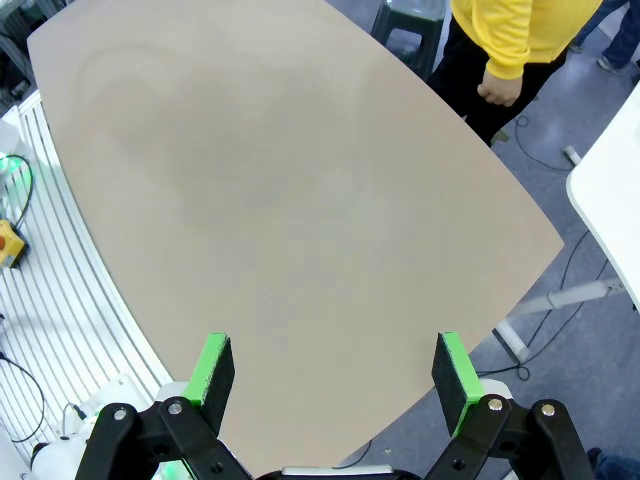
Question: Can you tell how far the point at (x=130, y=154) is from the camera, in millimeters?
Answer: 530 mm.

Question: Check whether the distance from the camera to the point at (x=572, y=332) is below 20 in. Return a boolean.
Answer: false

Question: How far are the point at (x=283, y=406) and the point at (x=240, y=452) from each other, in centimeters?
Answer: Around 9.2 cm.

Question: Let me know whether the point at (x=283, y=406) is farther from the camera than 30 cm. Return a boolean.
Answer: true

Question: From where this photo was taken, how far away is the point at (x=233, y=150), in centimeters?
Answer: Its depth is about 53.5 cm.

